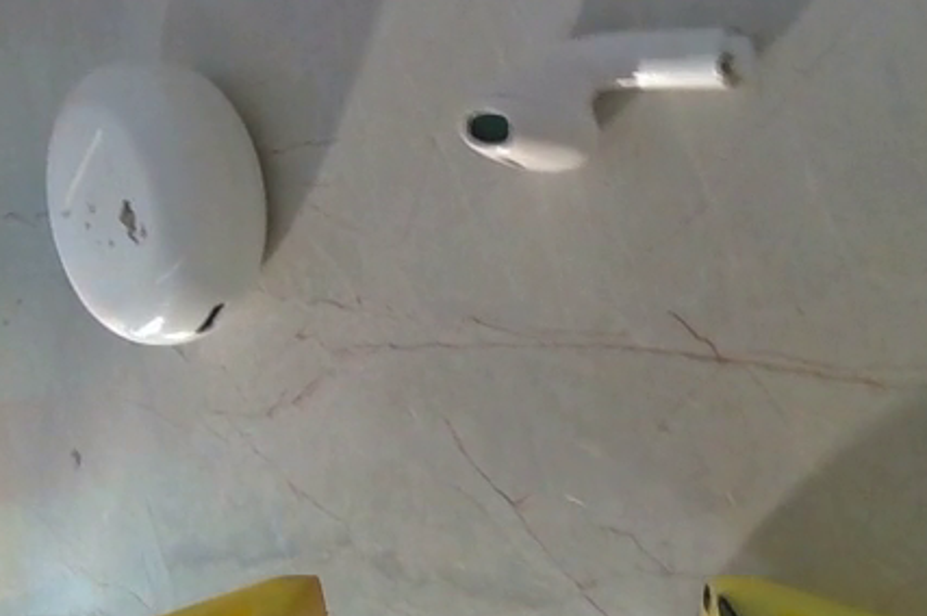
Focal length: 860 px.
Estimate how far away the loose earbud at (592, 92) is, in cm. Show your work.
True size ≈ 3.0 cm
Edge pixels: (476, 151), (721, 29)
Size in pixels = √((721 - 476)² + (151 - 29)²) = 274 px
Depth = focal length · true size / size in pixels = 860 · 3.0 / 274 = 9.4 cm
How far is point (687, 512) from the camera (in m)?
0.105
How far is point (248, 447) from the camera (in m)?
0.162
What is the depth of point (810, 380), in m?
0.093
